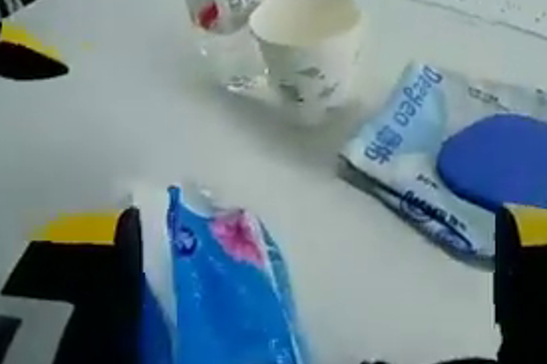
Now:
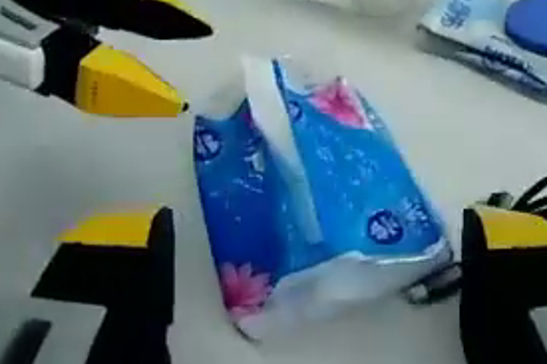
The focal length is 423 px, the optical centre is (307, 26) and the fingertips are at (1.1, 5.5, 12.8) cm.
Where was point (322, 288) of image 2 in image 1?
out of view
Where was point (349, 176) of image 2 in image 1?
[228, 323]
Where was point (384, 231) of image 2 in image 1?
out of view
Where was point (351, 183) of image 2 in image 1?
[228, 332]
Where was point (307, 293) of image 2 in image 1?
out of view
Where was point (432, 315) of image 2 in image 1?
out of view
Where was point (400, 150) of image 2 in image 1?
[294, 294]
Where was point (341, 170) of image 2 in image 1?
[220, 316]
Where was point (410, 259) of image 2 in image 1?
out of view
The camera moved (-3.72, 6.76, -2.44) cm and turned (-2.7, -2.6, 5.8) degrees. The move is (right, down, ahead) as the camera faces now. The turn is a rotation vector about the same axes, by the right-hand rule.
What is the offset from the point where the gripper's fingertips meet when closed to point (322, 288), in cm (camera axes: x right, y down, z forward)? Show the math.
Same point in image 1: out of view, so can't triangulate
Estimated depth ≈ 14.8 cm
Right of the camera ≈ 0.6 cm
Down from the camera ≈ 10.7 cm
Offset = (right, down, depth) - fingertips = (0.6, 10.7, 14.8) - (1.1, 5.5, 12.8) = (-0.5, 5.2, 2.0) cm
If I closed now, would that point be between the fingertips? no
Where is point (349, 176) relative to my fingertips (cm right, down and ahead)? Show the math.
Same point in image 1: (228, 323)
Lens distortion: too large to triangulate
Estimated depth ≈ 19.2 cm
Right of the camera ≈ 2.0 cm
Down from the camera ≈ 7.1 cm
Offset = (right, down, depth) - fingertips = (2.0, 7.1, 19.2) - (1.1, 5.5, 12.8) = (0.9, 1.6, 6.4) cm
If I closed now, would that point be between the fingertips? no
